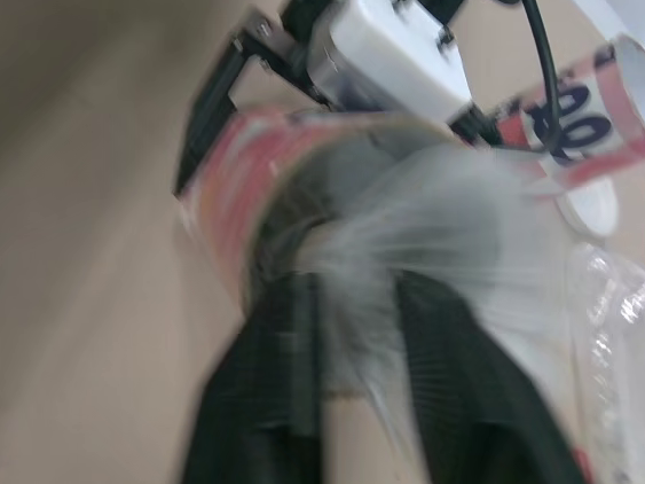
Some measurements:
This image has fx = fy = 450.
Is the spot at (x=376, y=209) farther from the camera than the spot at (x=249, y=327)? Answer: yes
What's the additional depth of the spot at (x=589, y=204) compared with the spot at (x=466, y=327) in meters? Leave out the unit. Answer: 0.359
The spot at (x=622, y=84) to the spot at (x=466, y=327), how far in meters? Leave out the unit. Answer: 0.227
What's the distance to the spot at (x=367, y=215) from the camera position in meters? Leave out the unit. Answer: 0.104
